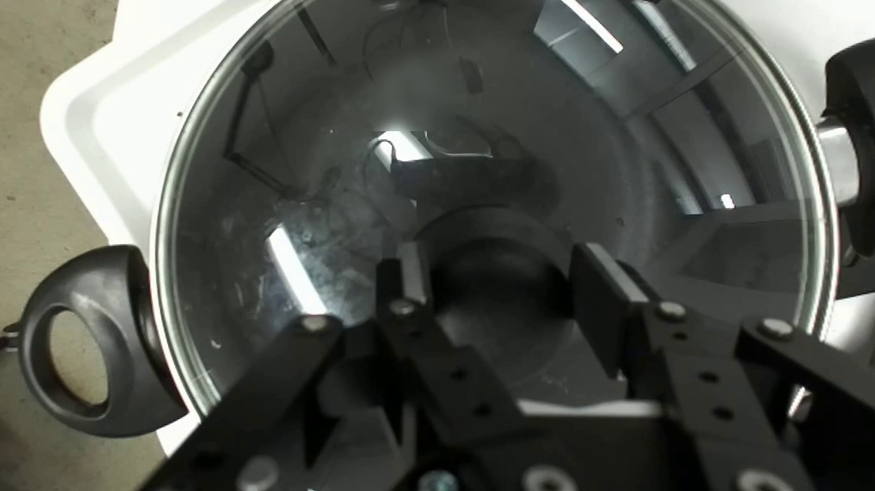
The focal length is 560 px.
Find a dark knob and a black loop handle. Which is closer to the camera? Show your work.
Dark knob: pixel (501, 291), depth ≈ 16.6 cm
Black loop handle: pixel (131, 353), depth ≈ 25.3 cm
Comparison: 16.6 < 25.3
Answer: dark knob
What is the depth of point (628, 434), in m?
0.092
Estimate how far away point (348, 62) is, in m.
0.228
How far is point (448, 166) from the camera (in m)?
0.219
